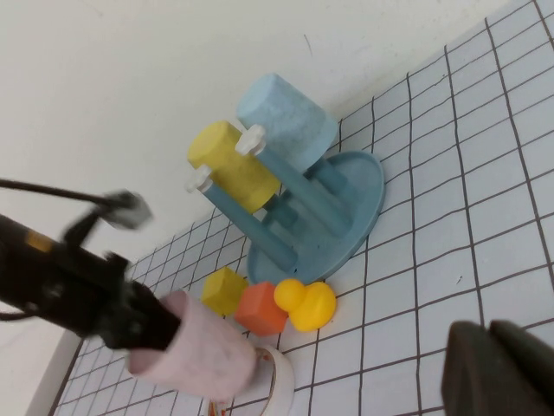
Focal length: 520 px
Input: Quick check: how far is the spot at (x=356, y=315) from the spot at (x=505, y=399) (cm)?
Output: 32.5
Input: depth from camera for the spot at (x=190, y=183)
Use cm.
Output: 50.3
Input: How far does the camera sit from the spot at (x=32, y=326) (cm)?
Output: 109.5
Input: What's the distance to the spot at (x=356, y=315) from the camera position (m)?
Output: 0.404
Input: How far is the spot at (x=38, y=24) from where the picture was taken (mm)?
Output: 593
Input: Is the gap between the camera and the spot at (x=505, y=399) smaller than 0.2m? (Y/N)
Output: Y
